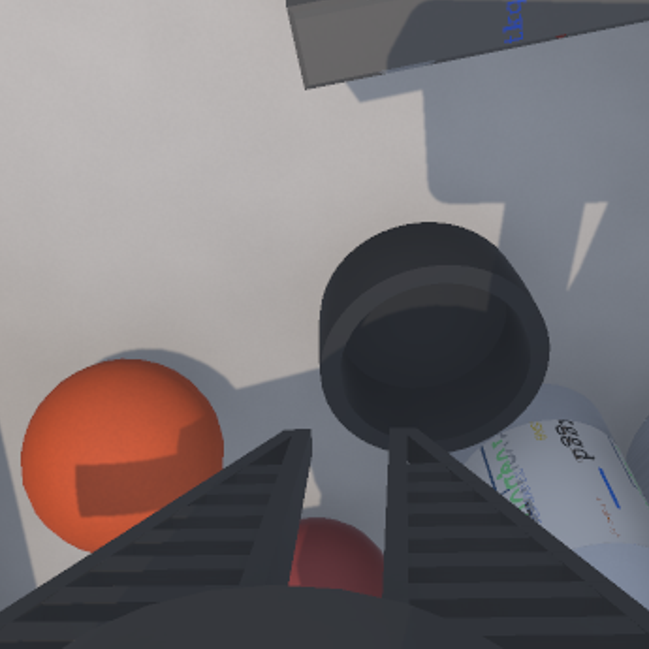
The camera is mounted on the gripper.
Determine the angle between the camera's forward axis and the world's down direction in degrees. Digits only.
33

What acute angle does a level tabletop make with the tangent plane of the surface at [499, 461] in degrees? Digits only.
90

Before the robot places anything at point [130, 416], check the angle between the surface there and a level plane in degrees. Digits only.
63

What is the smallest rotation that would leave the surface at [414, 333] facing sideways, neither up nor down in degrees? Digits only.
90

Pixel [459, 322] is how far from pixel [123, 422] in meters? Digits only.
0.080

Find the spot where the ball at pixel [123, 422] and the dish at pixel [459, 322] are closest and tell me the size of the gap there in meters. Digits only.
0.025

